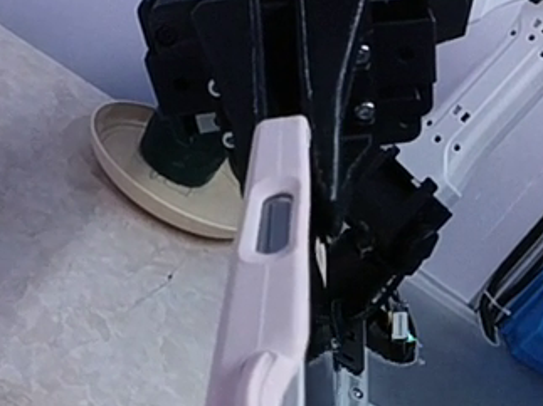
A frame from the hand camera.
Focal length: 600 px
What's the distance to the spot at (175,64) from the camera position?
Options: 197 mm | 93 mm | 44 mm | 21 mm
197 mm
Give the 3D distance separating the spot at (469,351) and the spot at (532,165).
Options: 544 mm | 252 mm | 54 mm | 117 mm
252 mm
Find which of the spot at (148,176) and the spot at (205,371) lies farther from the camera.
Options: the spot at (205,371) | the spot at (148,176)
the spot at (148,176)
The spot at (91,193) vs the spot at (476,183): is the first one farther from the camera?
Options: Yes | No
No
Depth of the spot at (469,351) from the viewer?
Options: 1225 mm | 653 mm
653 mm
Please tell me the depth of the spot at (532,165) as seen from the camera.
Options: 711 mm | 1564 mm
711 mm
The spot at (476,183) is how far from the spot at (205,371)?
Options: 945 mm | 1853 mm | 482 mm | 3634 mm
482 mm
